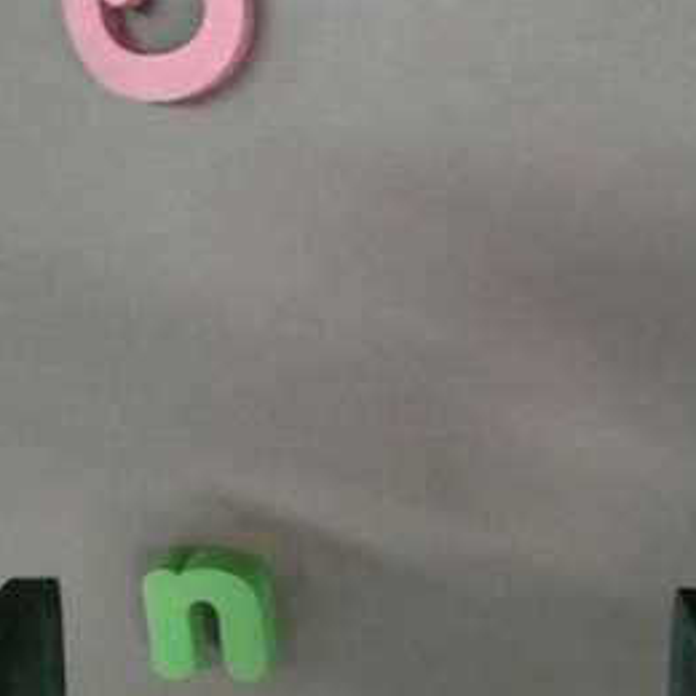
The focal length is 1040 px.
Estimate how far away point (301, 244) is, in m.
0.190
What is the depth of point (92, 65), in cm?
18.0
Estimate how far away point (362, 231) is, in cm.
18.8
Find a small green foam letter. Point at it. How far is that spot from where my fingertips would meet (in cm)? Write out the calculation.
Where the fingertips would meet: at (368, 636), depth: about 16.4 cm
Small green foam letter: at (207, 595), depth: about 19.8 cm
Ahead = object depth - fingertip depth = 19.8 - 16.4 = 3.4 cm
Right of the fingertips: about -3.3 cm
Down from the fingertips: about 0.5 cm
Distance = sqrt(ahead^2 + right^2 + down^2) = sqrt(3.4^2 + (-3.3)^2 + 0.5^2) = 4.8 cm
